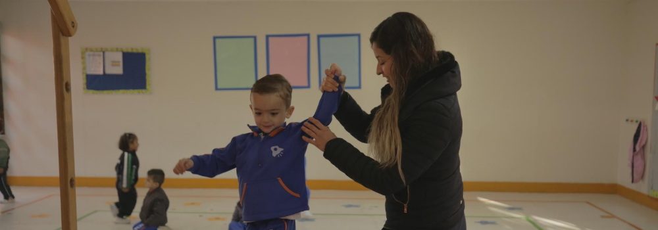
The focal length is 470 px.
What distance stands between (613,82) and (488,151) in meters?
1.65

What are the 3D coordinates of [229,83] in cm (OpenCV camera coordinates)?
(-121, -39, 570)

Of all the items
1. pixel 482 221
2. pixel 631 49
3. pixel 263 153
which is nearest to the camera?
pixel 263 153

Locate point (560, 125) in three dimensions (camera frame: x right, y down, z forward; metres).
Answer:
(2.77, 0.12, 5.58)

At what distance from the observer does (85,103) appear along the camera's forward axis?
5.81 meters

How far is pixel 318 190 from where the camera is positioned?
18.6 ft

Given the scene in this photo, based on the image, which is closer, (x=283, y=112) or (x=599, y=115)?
(x=283, y=112)

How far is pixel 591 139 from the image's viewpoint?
558 cm

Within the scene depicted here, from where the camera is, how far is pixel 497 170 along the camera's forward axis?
5.65 meters

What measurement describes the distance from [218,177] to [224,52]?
60.4 inches

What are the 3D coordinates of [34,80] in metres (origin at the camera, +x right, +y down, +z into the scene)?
(-1.28, -0.15, 2.03)

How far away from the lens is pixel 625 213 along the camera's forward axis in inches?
182

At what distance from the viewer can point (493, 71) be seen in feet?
18.3

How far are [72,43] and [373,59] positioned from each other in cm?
371

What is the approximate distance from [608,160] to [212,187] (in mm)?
4804

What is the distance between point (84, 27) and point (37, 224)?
106 inches

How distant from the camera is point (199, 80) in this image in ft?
18.8

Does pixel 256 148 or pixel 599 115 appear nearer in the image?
pixel 256 148

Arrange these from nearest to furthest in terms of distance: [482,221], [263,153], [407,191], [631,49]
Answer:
[407,191] < [263,153] < [482,221] < [631,49]

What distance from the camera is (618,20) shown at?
5.44 metres

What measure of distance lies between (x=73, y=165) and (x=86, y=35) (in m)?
4.59

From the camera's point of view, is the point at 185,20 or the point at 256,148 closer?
the point at 256,148

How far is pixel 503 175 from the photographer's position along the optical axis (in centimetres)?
566
